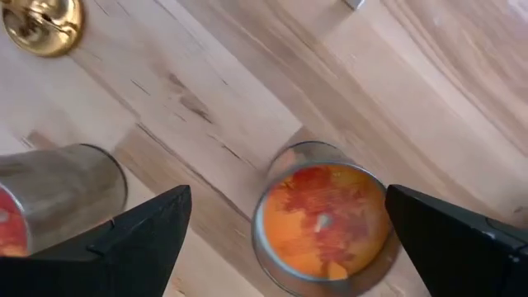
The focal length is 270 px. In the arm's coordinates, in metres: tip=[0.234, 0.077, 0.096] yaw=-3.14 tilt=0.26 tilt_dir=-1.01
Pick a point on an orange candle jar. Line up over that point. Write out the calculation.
Orange candle jar: at (322, 224)
Where the gripper would land: (298, 174)
Error right in the image: about 0.014 m
Error up in the image: about -0.029 m
Image right, in the arm's axes = (cos(yaw), sin(yaw)) = (cos(-3.14), sin(-3.14)) = (-1.000, -0.002)
Image up, in the arm's axes = (-sin(yaw), cos(yaw)) = (0.002, -1.000)
Move = error right * image right + error up * image up = 0.014 * (-1.000, -0.002) + (-0.029) * (0.002, -1.000) = (-0.014, 0.029) m
New position = tip + move = (0.234, 0.077) + (-0.014, 0.029) = (0.220, 0.106) m
Distance to move = sqrt((-0.014)^2 + 0.029^2) = 0.032 m
Already lined up (within 0.02 m)? 0.032 >= 0.02, so no
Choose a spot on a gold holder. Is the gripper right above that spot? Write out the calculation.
Gold holder: at (44, 24)
Where the gripper would land: (298, 174)
Error right in the image: about -0.203 m
Error up in the image: about 0.101 m
Image right, in the arm's axes = (cos(yaw), sin(yaw)) = (cos(-3.14), sin(-3.14)) = (-1.000, -0.002)
Image up, in the arm's axes = (-sin(yaw), cos(yaw)) = (0.002, -1.000)
Move = error right * image right + error up * image up = -0.203 * (-1.000, -0.002) + 0.101 * (0.002, -1.000) = (0.203, -0.101) m
New position = tip + move = (0.234, 0.077) + (0.203, -0.101) = (0.437, -0.024) m
Distance to move = sqrt(0.203^2 + (-0.101)^2) = 0.227 m
Lined up (within 0.02 m)? 0.227 >= 0.02, so no
